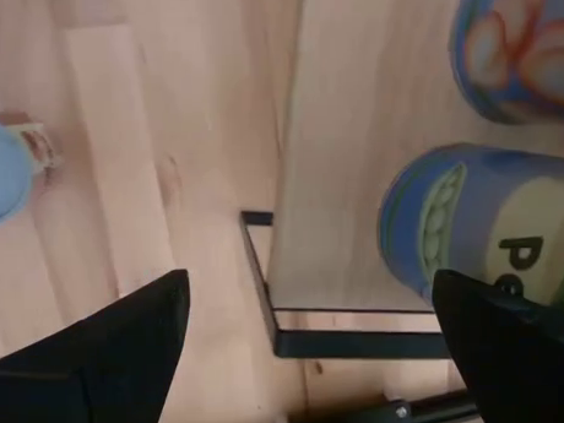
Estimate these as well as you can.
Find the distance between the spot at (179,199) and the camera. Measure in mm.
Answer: I'd say 296 mm.
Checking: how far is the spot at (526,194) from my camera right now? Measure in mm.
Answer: Depth: 104 mm.
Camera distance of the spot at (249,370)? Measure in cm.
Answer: Roughly 34.3 cm from the viewpoint.
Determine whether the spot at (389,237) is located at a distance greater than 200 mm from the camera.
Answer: No
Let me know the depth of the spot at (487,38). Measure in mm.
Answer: 137 mm or so.
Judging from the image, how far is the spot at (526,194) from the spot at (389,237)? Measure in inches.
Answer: Approximately 2.3 in.
